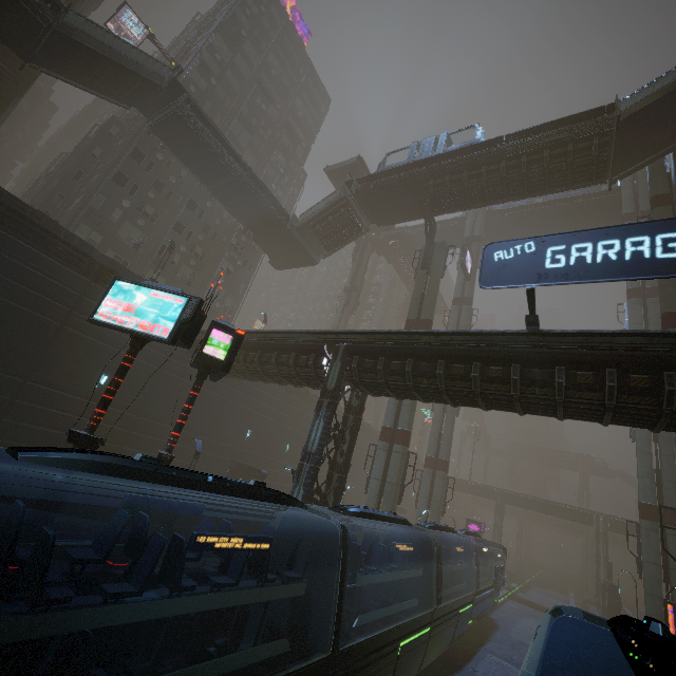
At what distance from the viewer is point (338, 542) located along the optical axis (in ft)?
28.9

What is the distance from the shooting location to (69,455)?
4672 mm

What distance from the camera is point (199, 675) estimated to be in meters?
5.35

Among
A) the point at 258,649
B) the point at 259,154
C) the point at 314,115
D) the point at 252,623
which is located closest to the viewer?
the point at 258,649

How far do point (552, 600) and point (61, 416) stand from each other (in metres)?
65.0

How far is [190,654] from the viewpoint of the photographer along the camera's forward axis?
6879 millimetres

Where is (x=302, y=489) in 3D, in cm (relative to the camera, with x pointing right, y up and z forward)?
(-153, -655, 1460)

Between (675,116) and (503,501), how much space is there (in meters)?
55.9

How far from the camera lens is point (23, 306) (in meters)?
16.9

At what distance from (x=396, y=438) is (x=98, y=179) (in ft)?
106

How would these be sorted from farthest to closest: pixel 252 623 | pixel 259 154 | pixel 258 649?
pixel 259 154 > pixel 252 623 > pixel 258 649

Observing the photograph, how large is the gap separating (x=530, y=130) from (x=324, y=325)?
5643 cm

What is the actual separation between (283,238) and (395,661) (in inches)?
1266

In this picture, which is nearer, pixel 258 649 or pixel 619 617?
pixel 619 617

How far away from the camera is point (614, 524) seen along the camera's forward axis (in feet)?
159

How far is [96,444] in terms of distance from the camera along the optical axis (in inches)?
345

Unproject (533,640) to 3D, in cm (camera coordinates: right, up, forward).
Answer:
(1523, -2353, 2628)

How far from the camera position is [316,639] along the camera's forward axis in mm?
8023

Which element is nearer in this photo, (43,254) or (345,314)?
(43,254)

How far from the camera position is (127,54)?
21500 millimetres

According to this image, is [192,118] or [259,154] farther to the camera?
[259,154]

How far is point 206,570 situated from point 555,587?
85327 millimetres

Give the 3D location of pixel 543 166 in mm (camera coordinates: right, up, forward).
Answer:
(13771, 11505, 22656)
